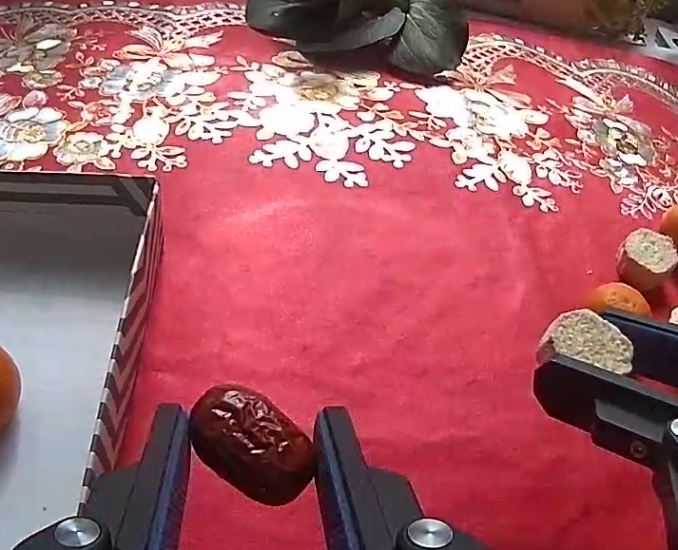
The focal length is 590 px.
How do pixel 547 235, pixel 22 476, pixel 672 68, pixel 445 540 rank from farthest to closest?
pixel 672 68, pixel 547 235, pixel 22 476, pixel 445 540

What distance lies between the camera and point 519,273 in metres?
0.266

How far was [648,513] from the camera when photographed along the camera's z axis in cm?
19.1

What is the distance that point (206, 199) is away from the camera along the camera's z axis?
0.266 metres

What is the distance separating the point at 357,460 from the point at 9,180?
19.0 centimetres

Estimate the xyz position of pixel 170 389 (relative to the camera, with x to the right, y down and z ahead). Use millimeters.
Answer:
(-58, 40, 197)

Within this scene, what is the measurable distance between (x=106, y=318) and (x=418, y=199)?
159mm

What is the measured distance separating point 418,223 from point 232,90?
14.2cm

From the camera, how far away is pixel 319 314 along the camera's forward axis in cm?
23.1

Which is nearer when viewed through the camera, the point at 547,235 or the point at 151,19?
the point at 547,235

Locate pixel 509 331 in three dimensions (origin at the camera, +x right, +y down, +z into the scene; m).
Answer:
(0.073, 0.024, 0.241)

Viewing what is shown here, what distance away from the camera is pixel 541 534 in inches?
7.14

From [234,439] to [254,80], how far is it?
0.916 ft

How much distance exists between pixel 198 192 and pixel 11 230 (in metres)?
0.089

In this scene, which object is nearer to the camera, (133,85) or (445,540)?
(445,540)

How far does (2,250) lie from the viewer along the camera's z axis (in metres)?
0.220

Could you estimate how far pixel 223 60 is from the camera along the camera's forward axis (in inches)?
14.04

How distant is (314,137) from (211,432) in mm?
227

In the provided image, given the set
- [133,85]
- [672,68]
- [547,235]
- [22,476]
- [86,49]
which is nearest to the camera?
[22,476]

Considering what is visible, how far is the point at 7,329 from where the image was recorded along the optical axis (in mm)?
197

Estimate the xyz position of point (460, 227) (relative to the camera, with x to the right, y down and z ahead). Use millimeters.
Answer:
(59, -23, 280)

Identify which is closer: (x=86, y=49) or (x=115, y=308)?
(x=115, y=308)

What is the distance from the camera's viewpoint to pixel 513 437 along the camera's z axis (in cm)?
20.7
